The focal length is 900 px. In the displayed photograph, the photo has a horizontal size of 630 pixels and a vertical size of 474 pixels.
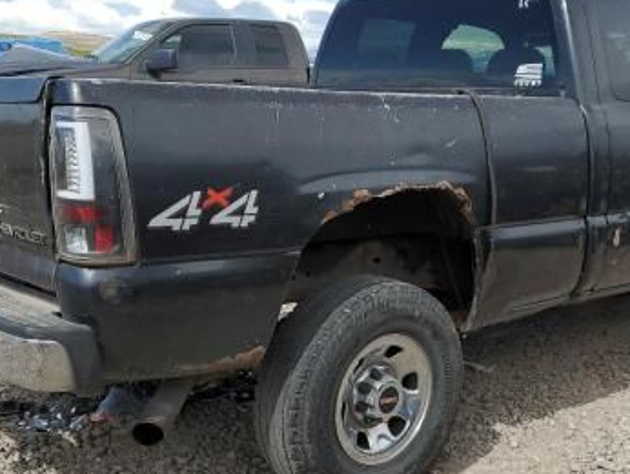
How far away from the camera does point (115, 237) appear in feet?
8.48

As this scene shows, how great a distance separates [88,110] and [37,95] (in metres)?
0.24

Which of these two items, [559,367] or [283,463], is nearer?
[283,463]

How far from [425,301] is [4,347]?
1394 mm

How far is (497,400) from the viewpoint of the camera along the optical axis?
4.25 meters

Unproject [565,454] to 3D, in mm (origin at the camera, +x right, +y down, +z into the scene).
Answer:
(1046, 912, 3686)

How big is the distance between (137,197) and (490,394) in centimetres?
236

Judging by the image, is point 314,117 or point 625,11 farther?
point 625,11

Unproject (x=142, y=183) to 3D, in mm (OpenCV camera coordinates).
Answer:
(-473, -149, 2580)

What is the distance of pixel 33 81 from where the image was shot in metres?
2.74

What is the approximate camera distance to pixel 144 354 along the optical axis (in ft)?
8.85

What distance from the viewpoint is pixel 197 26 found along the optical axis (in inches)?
437

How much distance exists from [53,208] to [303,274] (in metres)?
1.08

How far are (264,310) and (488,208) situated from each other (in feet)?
3.40

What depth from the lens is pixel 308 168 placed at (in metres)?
2.89

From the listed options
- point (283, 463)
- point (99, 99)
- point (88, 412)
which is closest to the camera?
point (99, 99)

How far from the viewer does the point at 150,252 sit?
2623 millimetres

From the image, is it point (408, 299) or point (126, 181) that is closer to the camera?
point (126, 181)

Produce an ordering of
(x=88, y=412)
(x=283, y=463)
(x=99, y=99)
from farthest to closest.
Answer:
(x=88, y=412)
(x=283, y=463)
(x=99, y=99)

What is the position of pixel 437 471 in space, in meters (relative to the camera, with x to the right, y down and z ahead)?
(0.49, 0.93, 3.56)

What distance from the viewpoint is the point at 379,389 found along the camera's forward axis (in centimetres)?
319

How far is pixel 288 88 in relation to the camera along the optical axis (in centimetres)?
297

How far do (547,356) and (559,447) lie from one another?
114 cm
